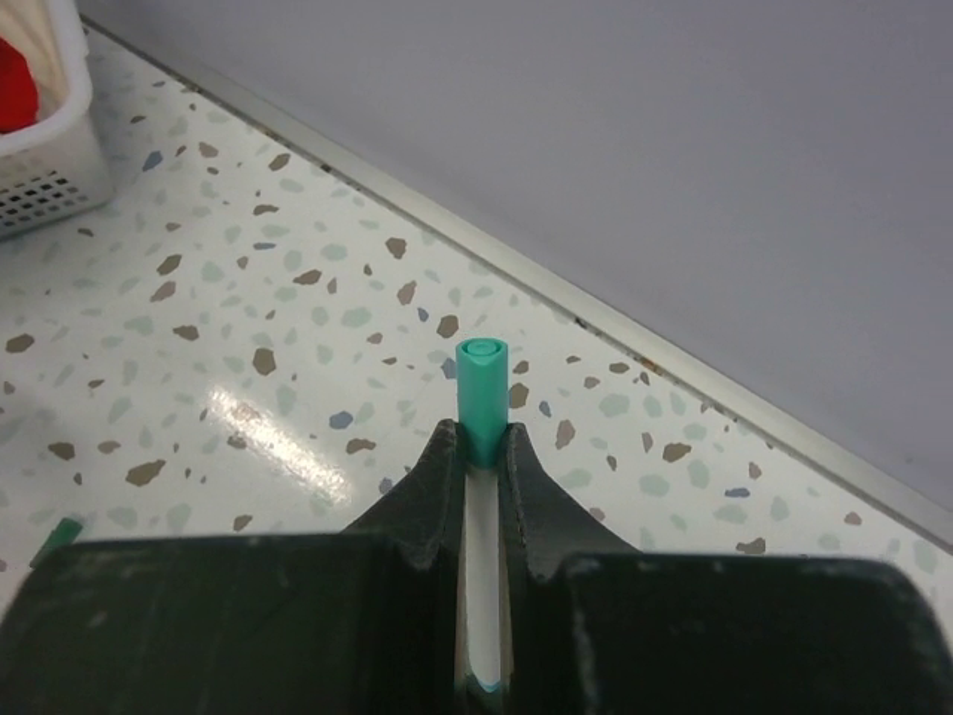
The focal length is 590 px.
Does the pale green marker @ (481, 358) stretch wider than 1 inch? True or false?
Answer:
false
Check the length of the pale green marker @ (481, 358). (in inches) Roughly is fine. Say it as you would aloud.
Answer:
one inch
